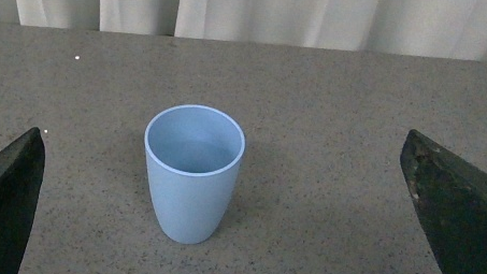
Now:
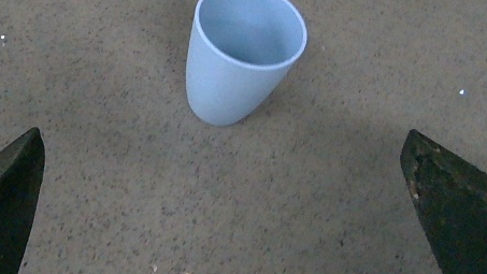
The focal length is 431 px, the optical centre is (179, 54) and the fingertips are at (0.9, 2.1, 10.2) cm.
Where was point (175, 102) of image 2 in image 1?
[149, 230]
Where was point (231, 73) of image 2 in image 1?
[188, 185]
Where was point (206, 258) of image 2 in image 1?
out of view
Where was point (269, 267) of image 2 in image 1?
out of view
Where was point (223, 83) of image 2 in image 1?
[183, 197]
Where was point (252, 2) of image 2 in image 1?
[194, 121]
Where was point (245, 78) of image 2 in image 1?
[202, 187]
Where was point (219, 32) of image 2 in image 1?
[172, 153]
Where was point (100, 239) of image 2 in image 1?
out of view
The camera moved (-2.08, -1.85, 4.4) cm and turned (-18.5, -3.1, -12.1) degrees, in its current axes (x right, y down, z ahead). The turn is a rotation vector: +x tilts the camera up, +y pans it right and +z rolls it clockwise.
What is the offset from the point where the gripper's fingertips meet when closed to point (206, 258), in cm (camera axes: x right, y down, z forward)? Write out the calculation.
Match in image 1: out of view, so can't triangulate
Depth by eye: about 29.2 cm
Right of the camera = (x - centre x) * depth / focal length = (206 - 179) * 29.2 / 431 = 1.8 cm
Down from the camera = (y - centre y) * depth / focal length = (258 - 54) * 29.2 / 431 = 13.8 cm
Offset = (right, down, depth) - fingertips = (1.8, 13.8, 29.2) - (0.9, 2.1, 10.2) = (0.9, 11.7, 19.0) cm
Would the fingertips close on that exact spot? no
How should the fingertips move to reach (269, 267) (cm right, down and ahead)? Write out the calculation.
Match in image 1: out of view, so can't triangulate
Depth by eye: about 29.4 cm
Right of the camera = (x - centre x) * depth / focal length = (269 - 179) * 29.4 / 431 = 6.1 cm
Down from the camera = (y - centre y) * depth / focal length = (267 - 54) * 29.4 / 431 = 14.5 cm
Offset = (right, down, depth) - fingertips = (6.1, 14.5, 29.4) - (0.9, 2.1, 10.2) = (5.2, 12.4, 19.2) cm
Would the fingertips close on that exact spot? no
